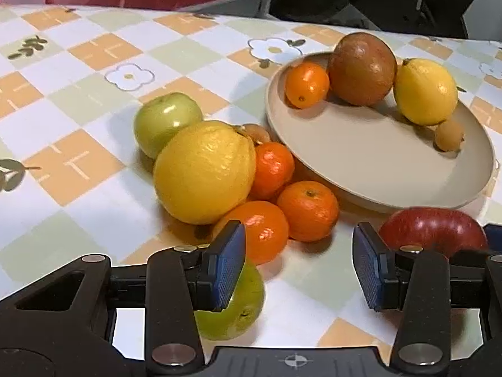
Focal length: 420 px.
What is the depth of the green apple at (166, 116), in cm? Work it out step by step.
True span ~ 4.2 cm
Edges: (137, 141), (190, 97)
Span in pixels = sqrt((190 - 137)**2 + (141 - 97)**2) = 69 px
Distance from the camera = focal length * true span / span in pixels = 420 * 4.2 / 69 = 25.6 cm
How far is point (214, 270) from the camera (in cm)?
9.9
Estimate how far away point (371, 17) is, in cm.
128.5
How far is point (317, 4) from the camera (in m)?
1.325
